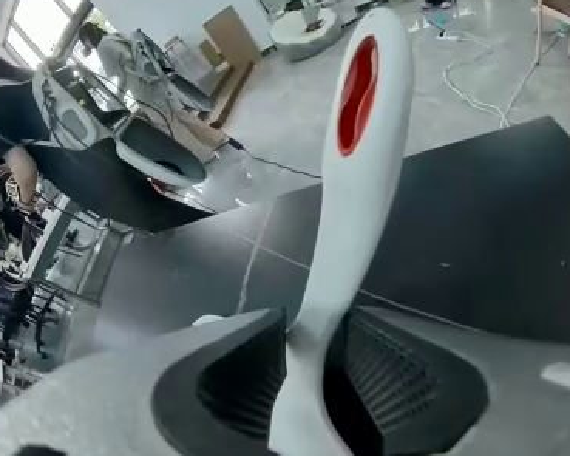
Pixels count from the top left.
Point column 360, row 6 appears at a camera distance of 2.4 m.
Of point column 218, row 16 and point column 102, row 254, the lower depth value goes to point column 102, row 254.
The direct distance between point column 218, row 16 and point column 204, row 186 works out to 3.0 m.
In camera coordinates, point column 484, row 44 has a depth of 1.0 m.
Point column 204, row 186 has a depth from the camera of 2.0 m.
